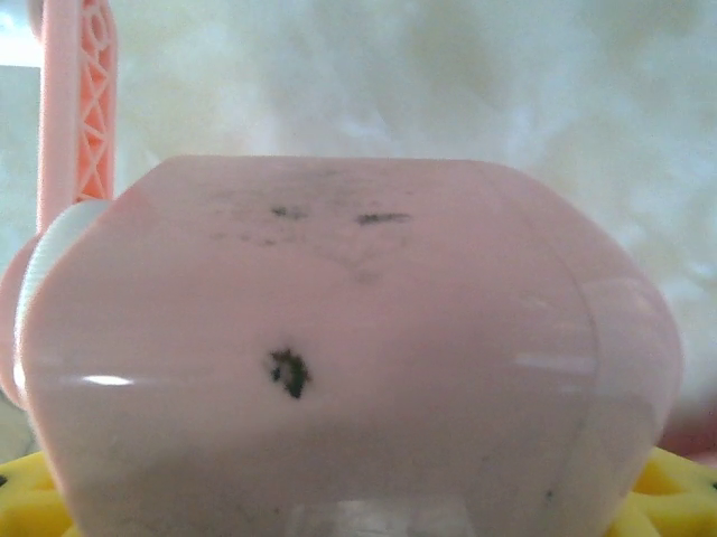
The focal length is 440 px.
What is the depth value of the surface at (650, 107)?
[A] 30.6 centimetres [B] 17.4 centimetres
[B]
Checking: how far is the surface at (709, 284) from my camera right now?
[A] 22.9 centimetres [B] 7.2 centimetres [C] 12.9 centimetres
[A]
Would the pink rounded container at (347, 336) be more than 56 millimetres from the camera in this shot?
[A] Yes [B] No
[B]
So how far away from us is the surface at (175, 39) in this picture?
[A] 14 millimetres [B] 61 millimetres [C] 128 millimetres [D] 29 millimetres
[C]
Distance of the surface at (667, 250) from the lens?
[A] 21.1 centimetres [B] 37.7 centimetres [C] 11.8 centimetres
[A]
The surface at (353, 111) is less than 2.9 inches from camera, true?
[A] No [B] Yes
[A]
